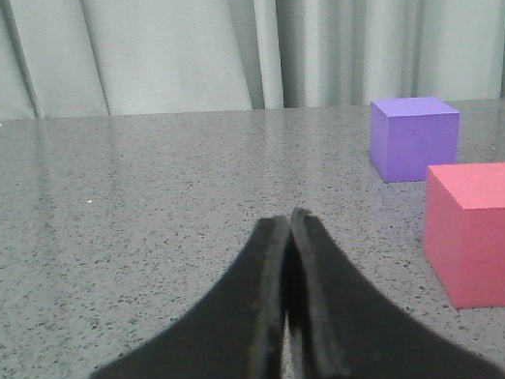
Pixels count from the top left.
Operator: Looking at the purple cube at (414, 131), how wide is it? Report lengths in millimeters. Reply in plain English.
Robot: The real-world width of the purple cube at (414, 131) is close to 76 mm.
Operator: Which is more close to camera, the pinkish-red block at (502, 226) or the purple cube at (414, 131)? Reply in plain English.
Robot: Between the pinkish-red block at (502, 226) and the purple cube at (414, 131), the lens is nearest to the pinkish-red block.
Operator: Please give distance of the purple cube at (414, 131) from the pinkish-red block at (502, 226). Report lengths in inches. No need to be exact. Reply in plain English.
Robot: Between the purple cube at (414, 131) and the pinkish-red block at (502, 226), the distance is 7 in.
